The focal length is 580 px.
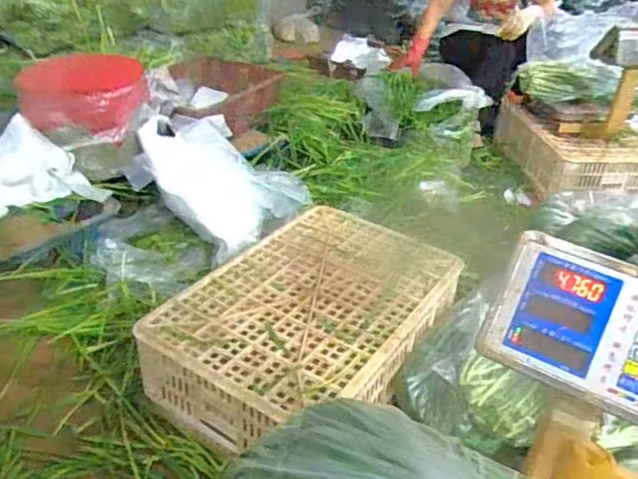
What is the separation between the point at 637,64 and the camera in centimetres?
179.2

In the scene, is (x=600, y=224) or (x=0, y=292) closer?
(x=600, y=224)

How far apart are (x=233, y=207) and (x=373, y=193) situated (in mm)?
490

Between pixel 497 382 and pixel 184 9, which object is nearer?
pixel 497 382

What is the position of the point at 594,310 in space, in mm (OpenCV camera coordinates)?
(299, 77, 606)

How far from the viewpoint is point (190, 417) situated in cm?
111.4

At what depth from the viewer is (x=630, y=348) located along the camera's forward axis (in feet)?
1.914

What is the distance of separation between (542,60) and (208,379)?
5.611 feet

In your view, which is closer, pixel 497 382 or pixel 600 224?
pixel 497 382

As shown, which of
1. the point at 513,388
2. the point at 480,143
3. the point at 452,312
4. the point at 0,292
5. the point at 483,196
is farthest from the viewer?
the point at 480,143

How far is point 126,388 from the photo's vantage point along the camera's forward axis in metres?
1.236

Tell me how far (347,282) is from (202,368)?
37.3 centimetres

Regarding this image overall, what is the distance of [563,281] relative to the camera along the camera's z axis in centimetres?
62.6

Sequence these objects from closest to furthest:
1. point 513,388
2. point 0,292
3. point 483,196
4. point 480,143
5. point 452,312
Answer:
point 513,388
point 452,312
point 0,292
point 483,196
point 480,143

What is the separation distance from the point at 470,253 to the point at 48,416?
128.3cm

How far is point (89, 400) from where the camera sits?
1.256m

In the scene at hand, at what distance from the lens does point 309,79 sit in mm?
2673

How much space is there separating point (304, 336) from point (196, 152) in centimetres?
82.7

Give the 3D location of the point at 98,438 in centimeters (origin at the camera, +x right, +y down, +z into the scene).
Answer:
(-43.6, 39.5, 116.4)

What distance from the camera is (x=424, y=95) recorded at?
2146 mm

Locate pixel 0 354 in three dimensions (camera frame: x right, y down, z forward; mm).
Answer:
(-760, 276, 1420)

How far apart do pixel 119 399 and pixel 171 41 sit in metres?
1.729

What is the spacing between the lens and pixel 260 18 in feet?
9.031
